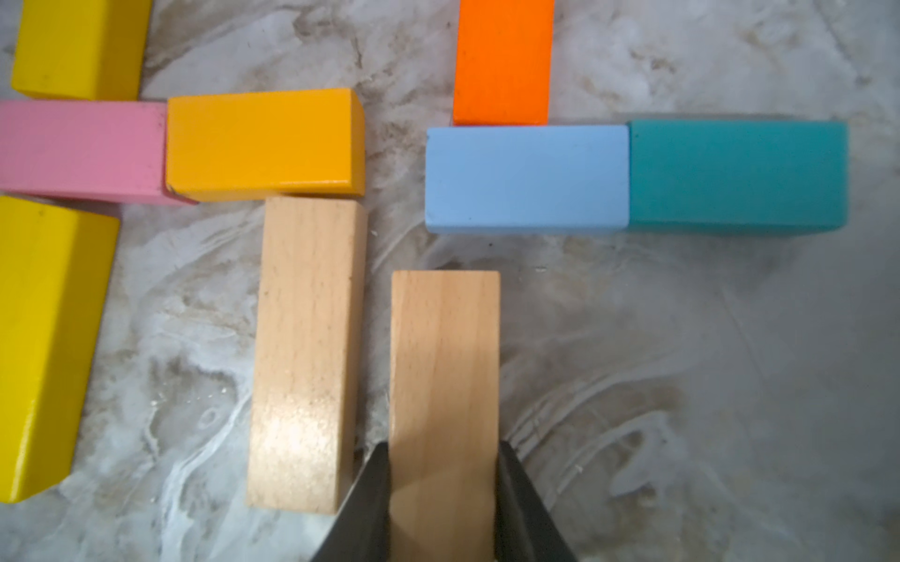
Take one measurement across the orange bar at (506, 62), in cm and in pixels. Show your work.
Real size ≈ 2.9 cm
Opposite edges: (456, 60), (550, 65)
Size in the image = sqrt((550 - 456)^2 + (65 - 60)^2) = 94 px
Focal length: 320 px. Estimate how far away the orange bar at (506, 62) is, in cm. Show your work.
Distance from the camera = focal length * real size / size in the image = 320 * 2.9 / 94 = 9.9 cm
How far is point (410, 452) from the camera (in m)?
0.080
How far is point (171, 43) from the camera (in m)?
0.117
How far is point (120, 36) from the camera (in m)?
0.108
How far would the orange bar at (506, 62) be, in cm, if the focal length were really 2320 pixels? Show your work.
Distance from the camera = focal length * real size / size in the image = 2320 * 2.9 / 94 = 71.6 cm
